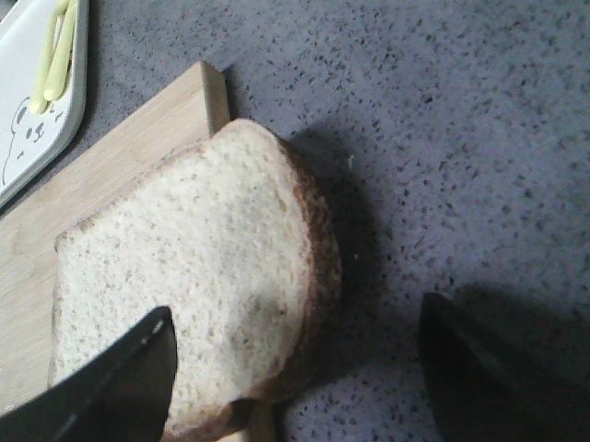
(1) gripper pushed 60 millimeters where it points... still short of the bread at (219,235)?
Solution: No.
(2) Report the horizontal and vertical correction that brings the gripper in line with the bread at (219,235). I need it in millimeters. Use a full sentence.
Solution: Relative to where the gripper currently aims, the bread at (219,235) lies 28 millimeters left and 9 millimeters up.
